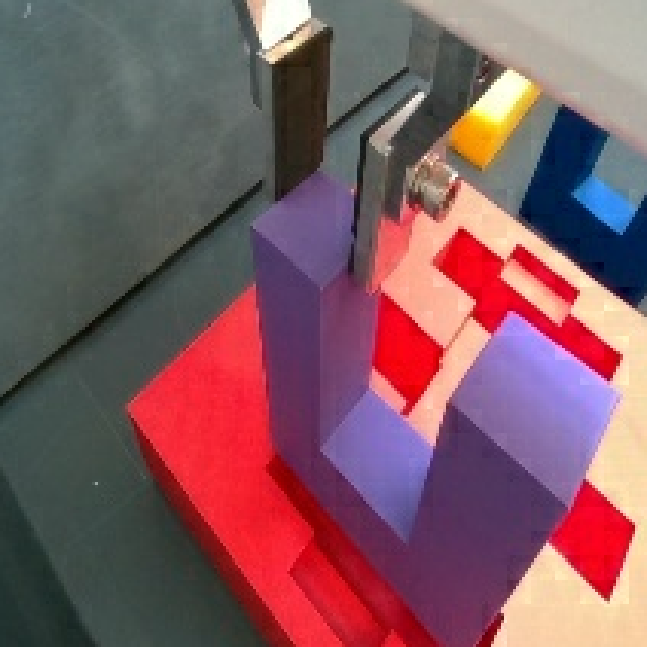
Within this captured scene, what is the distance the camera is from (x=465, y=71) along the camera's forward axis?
0.343ft

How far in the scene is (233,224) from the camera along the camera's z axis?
0.36 meters

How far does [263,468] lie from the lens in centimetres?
21.5

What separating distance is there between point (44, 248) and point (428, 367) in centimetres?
23.6

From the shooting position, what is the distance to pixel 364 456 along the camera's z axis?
197mm

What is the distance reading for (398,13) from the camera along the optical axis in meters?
0.46

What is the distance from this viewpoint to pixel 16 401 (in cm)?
27.6

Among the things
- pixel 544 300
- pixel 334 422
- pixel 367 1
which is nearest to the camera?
pixel 334 422

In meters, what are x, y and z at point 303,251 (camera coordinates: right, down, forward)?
(-0.006, -0.017, 0.151)

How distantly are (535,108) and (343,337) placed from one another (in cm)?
39.4

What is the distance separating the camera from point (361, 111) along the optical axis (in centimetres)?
44.4

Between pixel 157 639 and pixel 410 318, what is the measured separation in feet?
0.58

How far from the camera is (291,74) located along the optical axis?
0.14 metres

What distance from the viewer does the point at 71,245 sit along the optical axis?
0.29 m

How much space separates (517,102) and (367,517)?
1.081ft

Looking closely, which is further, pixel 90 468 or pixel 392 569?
pixel 90 468

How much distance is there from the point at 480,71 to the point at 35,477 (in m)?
0.27

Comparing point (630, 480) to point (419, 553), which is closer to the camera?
point (419, 553)

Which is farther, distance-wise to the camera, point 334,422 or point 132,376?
point 132,376

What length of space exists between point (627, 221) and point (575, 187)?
38mm

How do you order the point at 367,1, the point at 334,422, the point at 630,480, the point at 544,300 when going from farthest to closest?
1. the point at 367,1
2. the point at 544,300
3. the point at 630,480
4. the point at 334,422

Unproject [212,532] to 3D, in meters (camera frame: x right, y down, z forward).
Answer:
(-0.048, 0.067, 0.203)

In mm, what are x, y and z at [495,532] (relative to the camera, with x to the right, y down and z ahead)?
(49, 45, 139)
